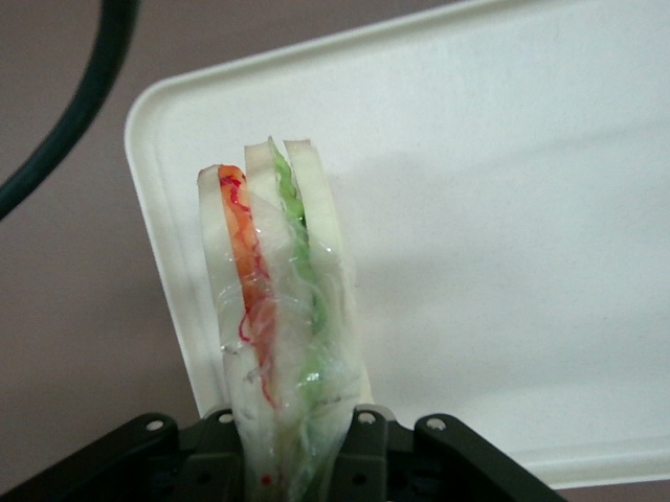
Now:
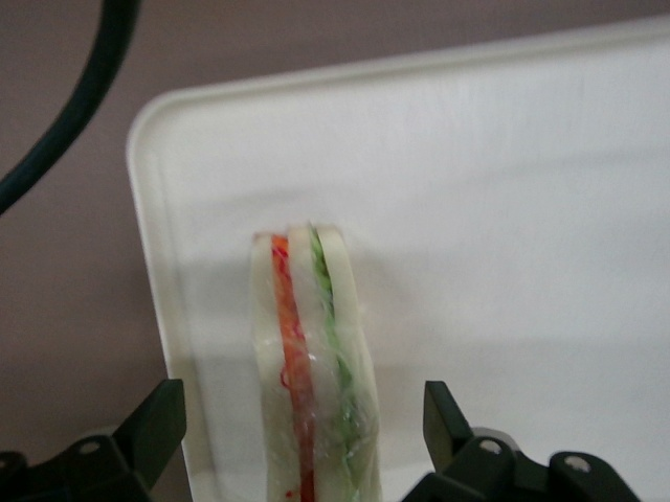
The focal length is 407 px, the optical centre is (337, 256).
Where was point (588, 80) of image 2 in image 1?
[563, 23]
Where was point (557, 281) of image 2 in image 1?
[553, 227]
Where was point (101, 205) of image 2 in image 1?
[104, 199]
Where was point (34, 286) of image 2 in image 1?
[48, 284]
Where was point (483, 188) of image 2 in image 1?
[471, 142]
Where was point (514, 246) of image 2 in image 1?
[507, 196]
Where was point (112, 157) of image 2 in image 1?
[110, 151]
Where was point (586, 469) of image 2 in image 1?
on the gripper
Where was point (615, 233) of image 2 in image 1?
[605, 173]
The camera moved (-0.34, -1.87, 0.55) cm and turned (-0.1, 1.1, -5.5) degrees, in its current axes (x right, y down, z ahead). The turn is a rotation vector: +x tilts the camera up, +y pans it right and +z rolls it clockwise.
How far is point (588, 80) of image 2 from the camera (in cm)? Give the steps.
In image 1: (563, 23)
Lens distortion: small
Corrected for the turn = (563, 23) rotated by (0.1, -1.1, 5.5) degrees = (574, 47)
Disparity in y = 47 − 80 = -33 px
Pixels from centre = 47 − 256 = -209 px
Depth = (focal length × move down − pixels from centre × move ahead) / disparity = (407 × (-1.87) − (-209) × 0.55) / (-33) = (-761.09 − (-114.95)) / (-33) = -646.14 / (-33) = 19.6 cm
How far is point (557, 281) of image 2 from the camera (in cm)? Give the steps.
In image 1: (553, 227)
Lens distortion: small
Corrected for the turn = (553, 227) rotated by (0.1, -1.1, 5.5) degrees = (545, 247)
Disparity in y = 247 − 281 = -34 px
Pixels from centre = 247 − 256 = -9 px
Depth = (focal length × move down − pixels from centre × move ahead) / disparity = (407 × (-1.87) − (-9) × 0.55) / (-34) = (-761.09 − (-4.95)) / (-34) = -756.14 / (-34) = 22.2 cm
